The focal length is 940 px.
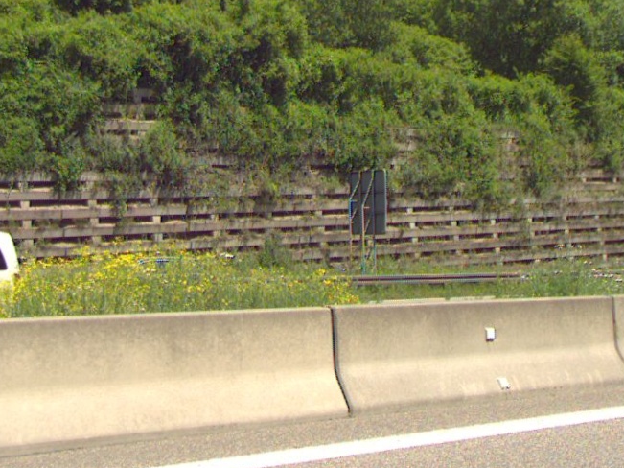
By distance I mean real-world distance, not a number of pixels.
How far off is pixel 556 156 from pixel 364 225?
1564 centimetres

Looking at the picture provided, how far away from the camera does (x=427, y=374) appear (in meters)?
8.08

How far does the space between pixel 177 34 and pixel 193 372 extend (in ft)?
93.5

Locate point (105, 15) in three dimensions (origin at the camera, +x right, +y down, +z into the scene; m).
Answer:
(-7.37, -7.49, 32.99)

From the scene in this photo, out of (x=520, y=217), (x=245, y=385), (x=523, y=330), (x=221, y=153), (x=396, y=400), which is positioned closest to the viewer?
(x=245, y=385)

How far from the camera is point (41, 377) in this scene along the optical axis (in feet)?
19.7

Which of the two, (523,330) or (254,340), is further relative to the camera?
(523,330)

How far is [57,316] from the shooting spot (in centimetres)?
620

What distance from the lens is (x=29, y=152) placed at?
29.9 metres

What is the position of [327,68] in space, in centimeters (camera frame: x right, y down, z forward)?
(52, -654, 3927)

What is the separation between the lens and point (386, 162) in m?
39.9

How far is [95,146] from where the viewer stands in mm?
31616

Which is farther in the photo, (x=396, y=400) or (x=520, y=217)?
(x=520, y=217)

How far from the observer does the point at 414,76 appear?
138ft

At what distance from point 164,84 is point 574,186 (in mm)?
22136

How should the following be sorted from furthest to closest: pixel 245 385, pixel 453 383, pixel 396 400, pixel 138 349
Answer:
pixel 453 383 → pixel 396 400 → pixel 245 385 → pixel 138 349

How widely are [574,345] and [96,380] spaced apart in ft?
16.5

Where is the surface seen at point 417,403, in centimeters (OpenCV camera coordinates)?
(82, 130, 779)

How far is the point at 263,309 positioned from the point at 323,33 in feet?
129

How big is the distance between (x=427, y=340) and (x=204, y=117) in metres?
27.4

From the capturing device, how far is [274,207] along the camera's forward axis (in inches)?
1408

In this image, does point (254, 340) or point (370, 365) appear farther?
point (370, 365)

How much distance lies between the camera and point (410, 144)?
41.0 meters
